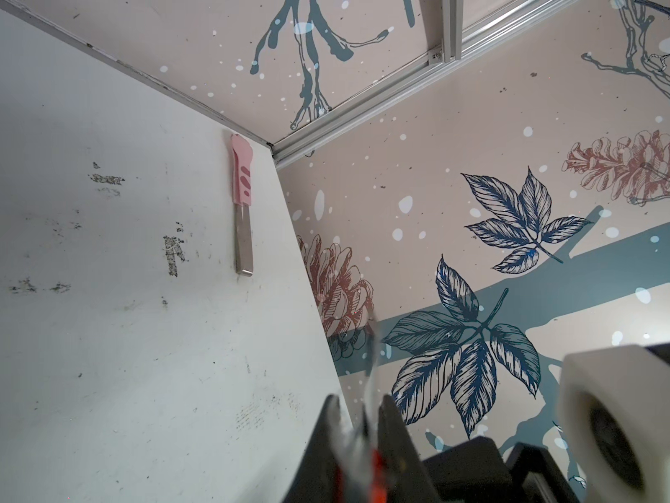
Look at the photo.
The segment joining the black-and-red utility knife at column 377, row 470 and the spot at column 429, row 333 has a length of 53.3 cm.
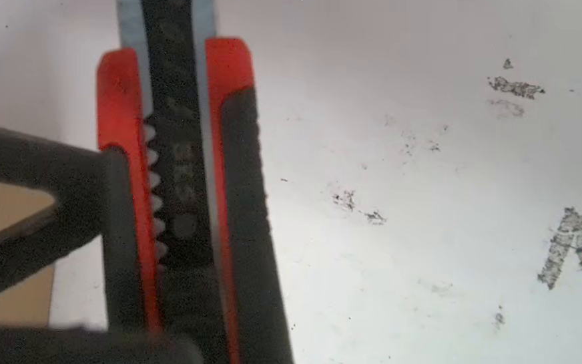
The segment joining the utility knife at column 182, row 186 and the spot at column 580, row 134 has a length of 28.8 cm.
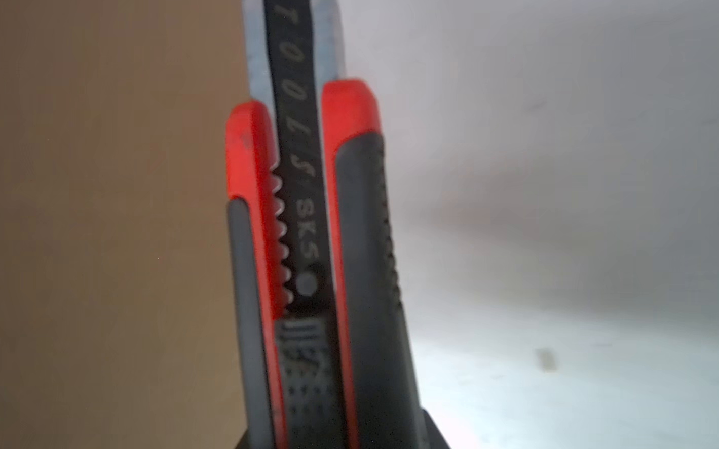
The segment joining the spot at column 286, row 73 and the utility knife at column 305, row 247 has a length of 3.1 cm.
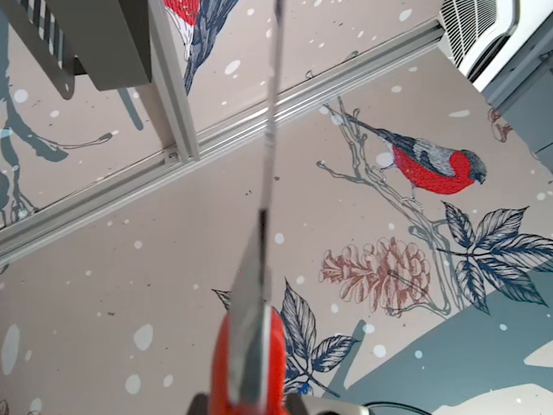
The segment joining the spot at column 289, row 5 and the spot at column 197, row 253 has a length of 37.9 cm.
